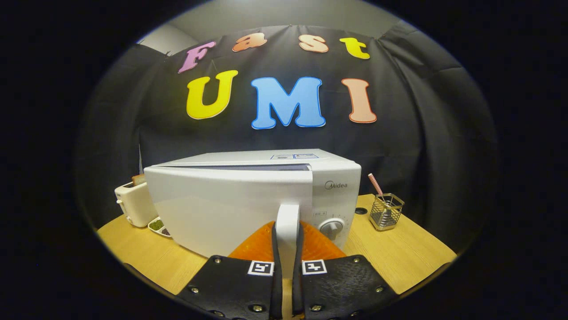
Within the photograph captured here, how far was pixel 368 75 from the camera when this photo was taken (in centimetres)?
54.5

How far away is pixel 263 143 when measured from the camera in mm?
613

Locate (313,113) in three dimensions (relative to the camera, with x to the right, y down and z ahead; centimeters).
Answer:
(11.1, -26.3, 59.1)

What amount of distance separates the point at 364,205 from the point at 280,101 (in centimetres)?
60.7

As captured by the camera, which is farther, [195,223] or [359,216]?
[359,216]

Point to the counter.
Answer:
(399, 258)

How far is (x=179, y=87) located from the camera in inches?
21.78

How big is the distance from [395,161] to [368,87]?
0.45 metres

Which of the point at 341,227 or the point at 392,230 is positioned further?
the point at 392,230

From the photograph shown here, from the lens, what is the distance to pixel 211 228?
0.17 m

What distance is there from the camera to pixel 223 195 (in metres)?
0.16

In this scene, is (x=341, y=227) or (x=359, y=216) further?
(x=359, y=216)

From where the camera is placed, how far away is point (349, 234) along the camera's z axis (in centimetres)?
31.6

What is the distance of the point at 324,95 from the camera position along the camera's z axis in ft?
1.90

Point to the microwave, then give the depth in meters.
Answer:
(248,200), 0.156 meters

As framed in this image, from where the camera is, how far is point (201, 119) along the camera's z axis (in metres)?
0.59

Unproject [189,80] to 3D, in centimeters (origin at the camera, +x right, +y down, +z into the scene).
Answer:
(-57.9, -57.1, 55.4)

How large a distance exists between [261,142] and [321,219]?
0.50 m

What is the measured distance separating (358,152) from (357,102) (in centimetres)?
27.7
